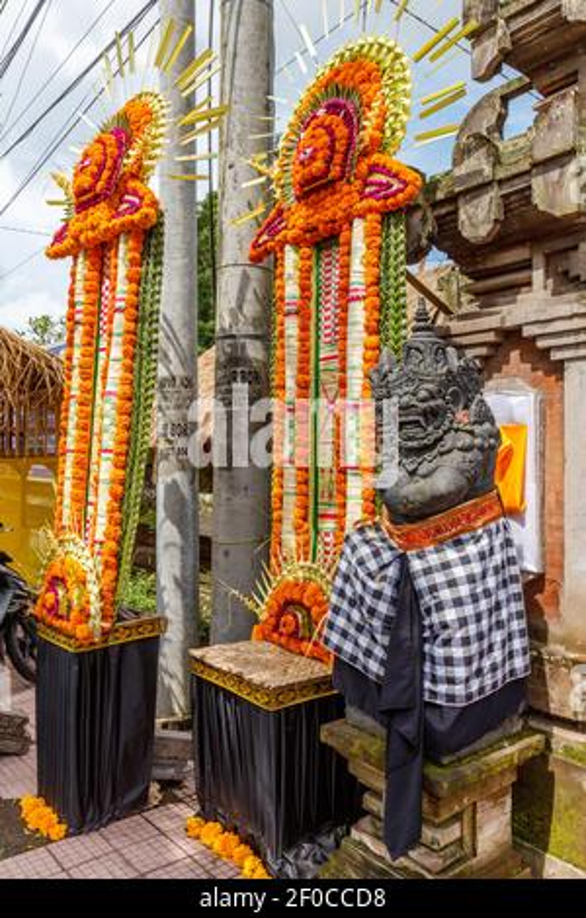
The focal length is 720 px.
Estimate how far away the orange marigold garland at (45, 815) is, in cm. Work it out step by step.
Endpoints: (21, 798), (62, 839)
Physical span ≈ 33.5 cm
Span in pixels = √((62 - 21)² + (839 - 798)²) = 58 px
Distance from the camera = focal length · physical span / span in pixels = 720 · 33.5 / 58 = 415.9 cm
